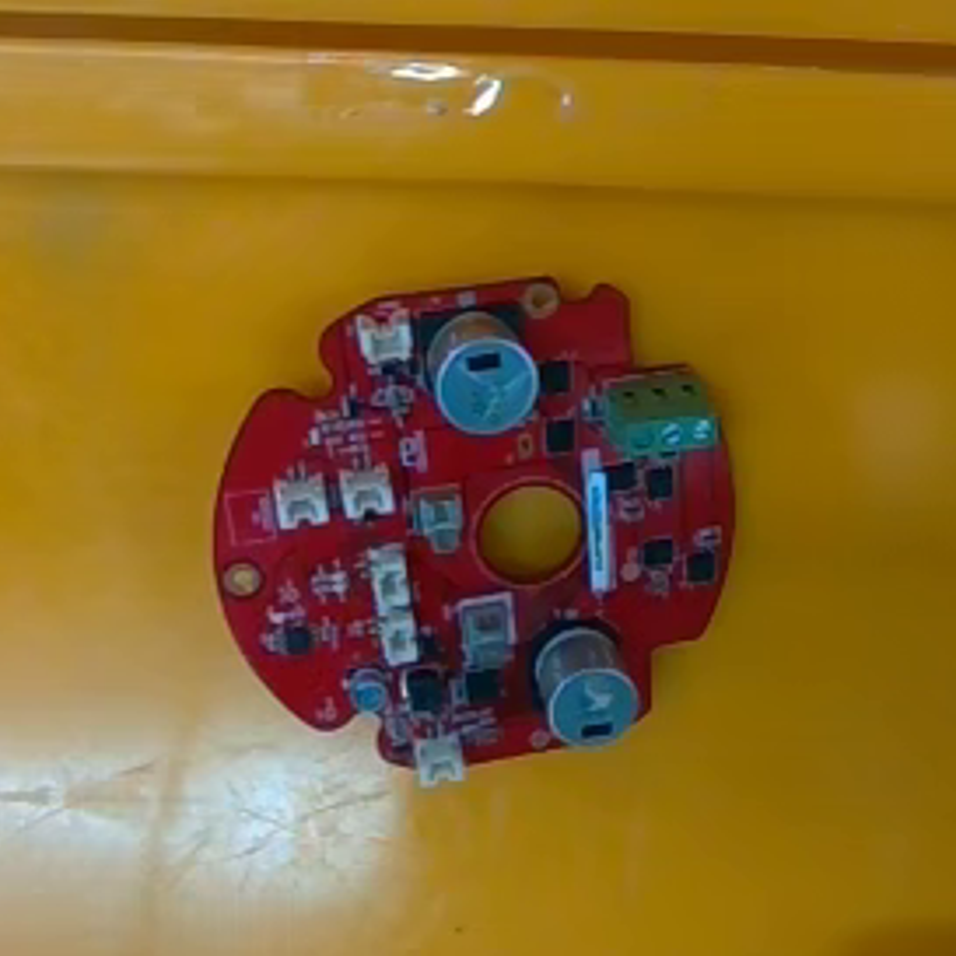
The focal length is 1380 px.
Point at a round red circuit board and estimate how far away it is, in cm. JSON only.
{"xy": [351, 551], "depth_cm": 23.6}
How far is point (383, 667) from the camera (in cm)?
24.5
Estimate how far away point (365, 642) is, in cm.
24.3
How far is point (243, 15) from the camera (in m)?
0.15
